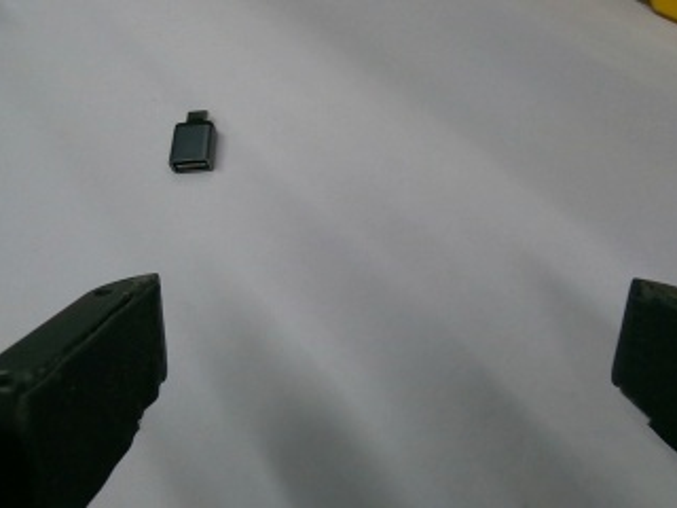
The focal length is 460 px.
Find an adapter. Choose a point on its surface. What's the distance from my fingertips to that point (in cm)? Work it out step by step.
Where the fingertips would meet: pixel (378, 289), depth ~ 11.2 cm
Adapter: pixel (191, 144), depth ~ 16.2 cm
Forward = object depth - fingertip depth = 16.2 - 11.2 = 5.0 cm
Right of the fingertips ~ -6.2 cm
Down from the fingertips ~ -4.7 cm
Total distance = sqrt(forward**2 + right**2 + down**2) = sqrt(5.0**2 + (-6.2)**2 + (-4.7)**2) = 9.2 cm
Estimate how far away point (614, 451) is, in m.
0.115
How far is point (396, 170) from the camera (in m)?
0.161
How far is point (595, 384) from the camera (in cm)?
12.3
